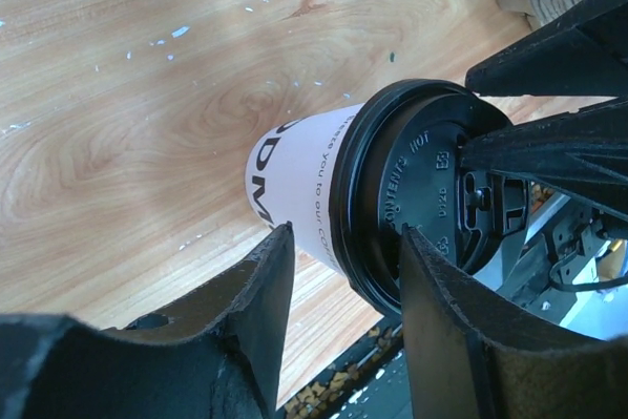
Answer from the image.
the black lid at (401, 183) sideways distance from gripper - Right by 0.7 inches
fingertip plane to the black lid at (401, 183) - 0.4 inches
